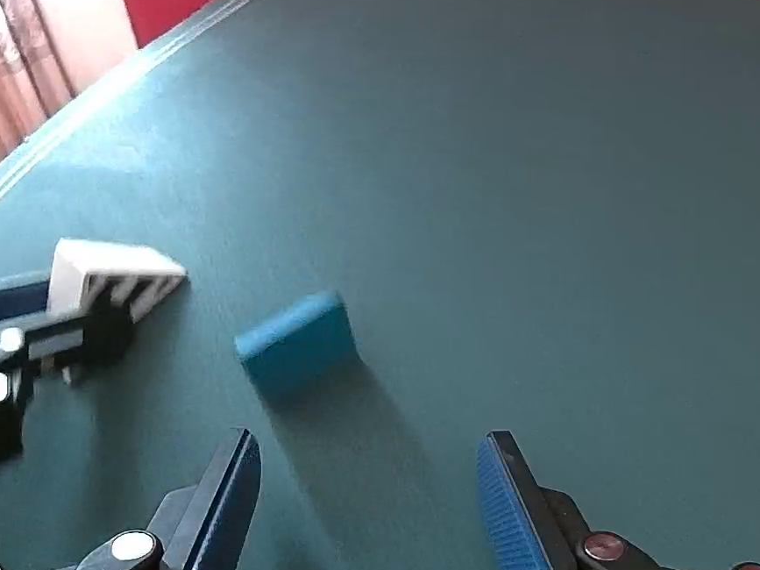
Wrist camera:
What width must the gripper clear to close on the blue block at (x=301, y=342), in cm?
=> ~3.0 cm
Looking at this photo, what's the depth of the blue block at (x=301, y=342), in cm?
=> ~13.8 cm
